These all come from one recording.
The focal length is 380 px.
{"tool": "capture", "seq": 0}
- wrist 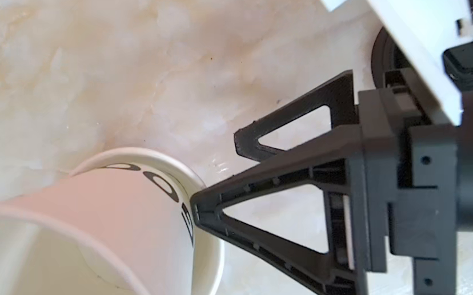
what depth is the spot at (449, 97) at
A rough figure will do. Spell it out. one hundred fifty-seven millimetres
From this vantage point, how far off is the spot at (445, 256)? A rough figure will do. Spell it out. one hundred fifty-one millimetres
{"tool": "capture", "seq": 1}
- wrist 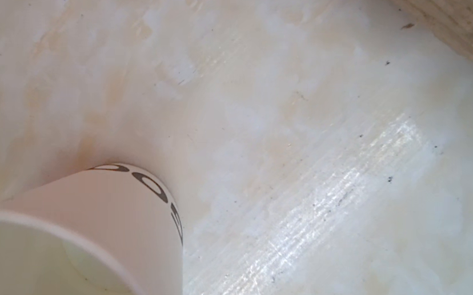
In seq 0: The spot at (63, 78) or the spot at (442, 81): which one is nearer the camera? the spot at (442, 81)
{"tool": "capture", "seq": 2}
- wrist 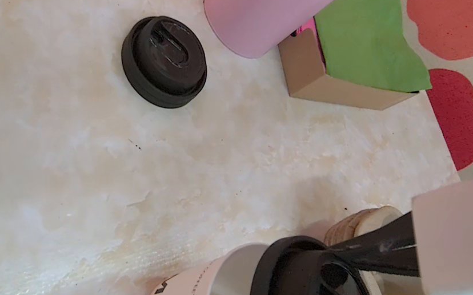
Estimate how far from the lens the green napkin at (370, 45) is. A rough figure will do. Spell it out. five hundred eighty-eight millimetres
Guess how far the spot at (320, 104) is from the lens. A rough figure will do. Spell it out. five hundred thirty-eight millimetres
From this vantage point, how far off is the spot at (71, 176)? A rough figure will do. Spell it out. two hundred ninety-six millimetres
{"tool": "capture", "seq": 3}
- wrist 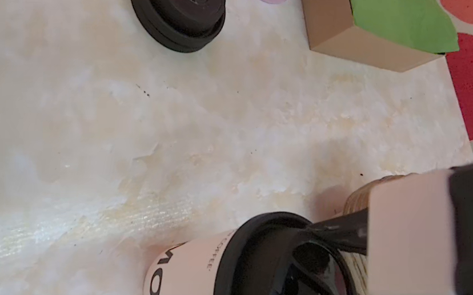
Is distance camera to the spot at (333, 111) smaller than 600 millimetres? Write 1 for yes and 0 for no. 1
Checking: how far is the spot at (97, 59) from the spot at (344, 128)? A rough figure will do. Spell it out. three hundred one millimetres
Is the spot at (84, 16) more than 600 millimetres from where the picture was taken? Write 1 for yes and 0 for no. 0
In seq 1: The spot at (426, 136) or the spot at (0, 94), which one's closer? the spot at (0, 94)
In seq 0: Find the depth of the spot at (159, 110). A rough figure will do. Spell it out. three hundred three millimetres
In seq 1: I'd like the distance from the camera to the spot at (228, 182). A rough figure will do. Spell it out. one hundred ninety-seven millimetres
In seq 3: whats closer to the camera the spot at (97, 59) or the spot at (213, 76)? the spot at (97, 59)
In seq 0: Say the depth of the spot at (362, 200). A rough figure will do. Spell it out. one hundred forty-three millimetres
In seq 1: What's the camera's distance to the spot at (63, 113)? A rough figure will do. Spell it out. one hundred eighty-one millimetres
